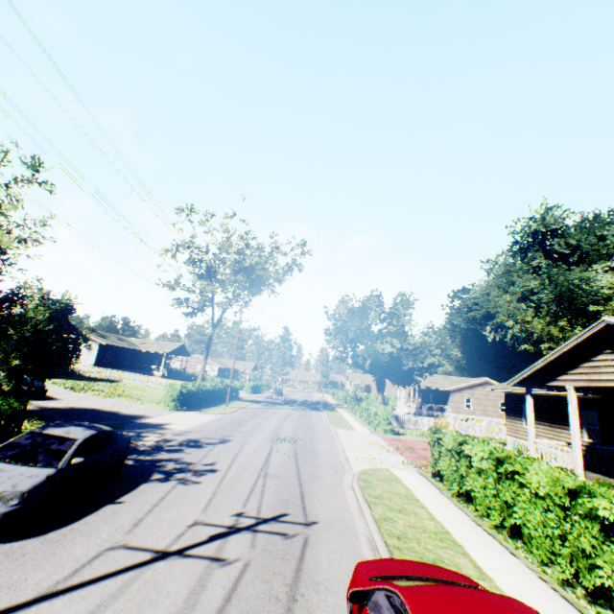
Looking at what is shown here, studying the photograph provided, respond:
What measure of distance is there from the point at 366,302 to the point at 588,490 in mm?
29222

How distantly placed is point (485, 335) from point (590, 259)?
67.8 feet

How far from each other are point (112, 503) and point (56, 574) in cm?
293

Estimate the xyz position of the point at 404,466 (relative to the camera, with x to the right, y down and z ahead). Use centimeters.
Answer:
(471, 772, 1484)

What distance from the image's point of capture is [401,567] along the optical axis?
453cm

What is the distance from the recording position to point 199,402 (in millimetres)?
29234

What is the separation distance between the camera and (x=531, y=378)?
47.3ft

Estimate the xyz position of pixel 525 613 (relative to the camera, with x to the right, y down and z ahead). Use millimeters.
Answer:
(2119, 2976, 2980)

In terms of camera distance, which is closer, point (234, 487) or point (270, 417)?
point (234, 487)

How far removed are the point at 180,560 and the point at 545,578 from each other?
24.4ft

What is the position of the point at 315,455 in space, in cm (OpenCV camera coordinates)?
(40, 736, 1523)

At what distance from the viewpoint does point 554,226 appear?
51.1 metres

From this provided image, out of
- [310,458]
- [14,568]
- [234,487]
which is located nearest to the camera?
[14,568]

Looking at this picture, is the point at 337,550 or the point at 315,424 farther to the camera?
the point at 315,424

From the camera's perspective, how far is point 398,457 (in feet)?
55.4

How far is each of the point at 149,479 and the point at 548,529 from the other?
10.8 meters

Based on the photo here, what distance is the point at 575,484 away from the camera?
6.39m

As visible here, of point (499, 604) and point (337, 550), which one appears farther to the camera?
point (337, 550)

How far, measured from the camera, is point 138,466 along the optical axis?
10883 mm

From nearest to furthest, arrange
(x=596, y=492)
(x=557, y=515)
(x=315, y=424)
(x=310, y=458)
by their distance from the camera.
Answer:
(x=596, y=492) → (x=557, y=515) → (x=310, y=458) → (x=315, y=424)

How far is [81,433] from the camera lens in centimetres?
818

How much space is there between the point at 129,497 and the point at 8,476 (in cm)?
293

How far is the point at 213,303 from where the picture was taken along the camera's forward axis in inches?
1403
